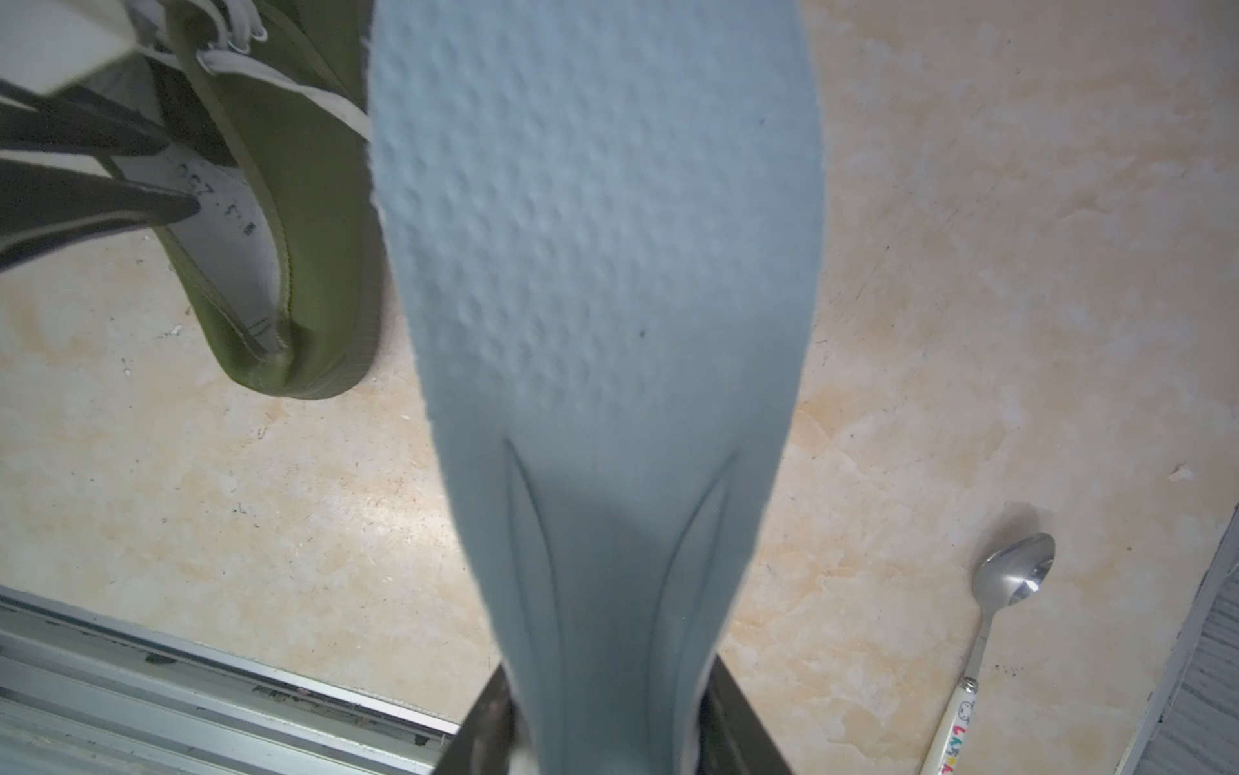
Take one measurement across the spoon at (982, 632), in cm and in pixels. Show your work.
Physical span ~ 13.4 cm
Edges: (933, 739), (1028, 536)
Span in the image = sqrt((1028 - 933)**2 + (739 - 536)**2) = 224 px
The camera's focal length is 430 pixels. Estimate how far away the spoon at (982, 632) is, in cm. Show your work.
Distance = focal length * physical span / span in the image = 430 * 13.4 / 224 = 25.7 cm
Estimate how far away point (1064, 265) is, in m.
0.241
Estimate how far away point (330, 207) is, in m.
0.202
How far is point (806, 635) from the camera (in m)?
0.273
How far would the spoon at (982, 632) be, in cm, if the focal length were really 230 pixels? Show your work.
Distance = focal length * physical span / span in the image = 230 * 13.4 / 224 = 13.8 cm
